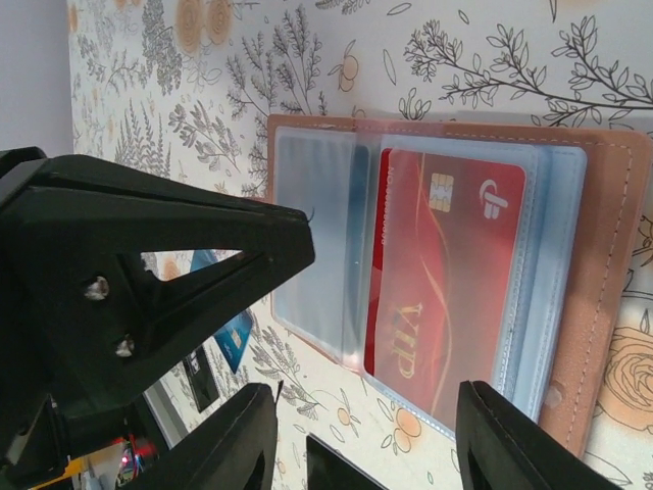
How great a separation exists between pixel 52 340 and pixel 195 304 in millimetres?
39

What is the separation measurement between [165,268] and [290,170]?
0.708 feet

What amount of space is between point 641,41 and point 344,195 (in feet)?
0.336

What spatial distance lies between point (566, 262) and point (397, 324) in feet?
0.207

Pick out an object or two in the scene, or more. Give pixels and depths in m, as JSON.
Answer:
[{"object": "red card", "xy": [449, 277], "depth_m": 0.131}]

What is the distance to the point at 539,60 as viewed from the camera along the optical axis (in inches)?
4.46

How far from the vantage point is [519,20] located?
116 millimetres

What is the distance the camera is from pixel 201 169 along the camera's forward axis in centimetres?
29.3

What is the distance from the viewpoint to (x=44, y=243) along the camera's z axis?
111 millimetres

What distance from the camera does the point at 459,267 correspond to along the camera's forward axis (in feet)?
0.421

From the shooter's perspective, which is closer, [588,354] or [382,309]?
[588,354]

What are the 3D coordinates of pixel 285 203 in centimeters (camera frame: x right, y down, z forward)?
(-1.8, -1.9, 20.0)

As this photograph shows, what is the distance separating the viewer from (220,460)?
0.216 ft

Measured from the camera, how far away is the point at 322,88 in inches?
7.32

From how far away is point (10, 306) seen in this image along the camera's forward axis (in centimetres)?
10.9

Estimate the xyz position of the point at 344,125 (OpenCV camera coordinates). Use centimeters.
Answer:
(0.7, -4.7, 17.2)

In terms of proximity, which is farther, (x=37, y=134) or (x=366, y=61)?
(x=37, y=134)

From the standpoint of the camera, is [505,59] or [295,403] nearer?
[505,59]
